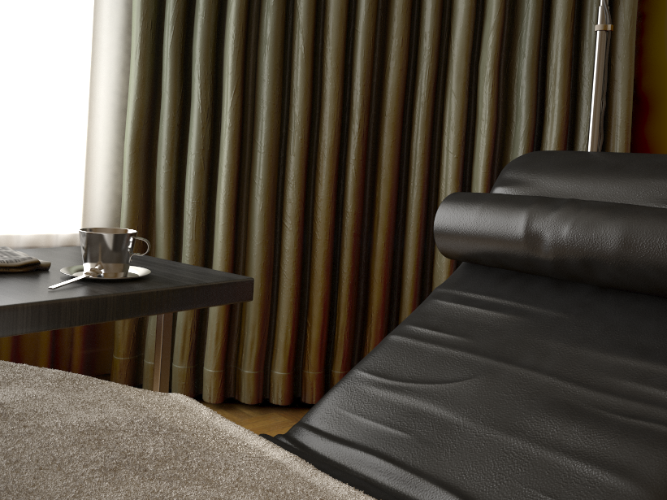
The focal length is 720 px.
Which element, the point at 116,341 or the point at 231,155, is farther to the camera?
the point at 116,341

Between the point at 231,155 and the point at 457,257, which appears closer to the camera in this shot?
the point at 457,257

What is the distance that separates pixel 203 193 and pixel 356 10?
0.71m

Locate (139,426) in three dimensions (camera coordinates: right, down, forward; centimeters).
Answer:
(-18, 17, 70)

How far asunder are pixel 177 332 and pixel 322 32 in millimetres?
1004

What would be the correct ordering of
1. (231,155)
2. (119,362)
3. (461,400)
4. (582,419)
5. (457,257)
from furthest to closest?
(119,362), (231,155), (457,257), (461,400), (582,419)

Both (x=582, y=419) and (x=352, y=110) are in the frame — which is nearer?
(x=582, y=419)

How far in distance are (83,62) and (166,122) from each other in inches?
12.5

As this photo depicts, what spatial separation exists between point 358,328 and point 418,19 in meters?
0.98

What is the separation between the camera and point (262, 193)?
210cm

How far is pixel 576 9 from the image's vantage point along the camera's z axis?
2.09 meters

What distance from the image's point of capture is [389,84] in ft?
6.97

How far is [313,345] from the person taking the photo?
2.18 m

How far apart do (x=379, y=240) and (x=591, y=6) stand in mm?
928

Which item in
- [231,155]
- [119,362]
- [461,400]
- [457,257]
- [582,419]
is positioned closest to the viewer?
[582,419]

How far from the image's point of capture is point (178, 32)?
2.09 m

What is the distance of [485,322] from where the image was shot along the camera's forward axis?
1.21 meters

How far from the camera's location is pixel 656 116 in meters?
2.20

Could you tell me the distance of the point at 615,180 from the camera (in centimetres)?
125

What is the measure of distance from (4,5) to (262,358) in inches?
48.7

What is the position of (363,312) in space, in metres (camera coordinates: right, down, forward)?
(0.10, 0.20, 2.28)

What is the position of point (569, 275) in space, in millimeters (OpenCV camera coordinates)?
(379, 40, 1147)

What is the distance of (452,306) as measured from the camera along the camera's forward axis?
1.27 metres
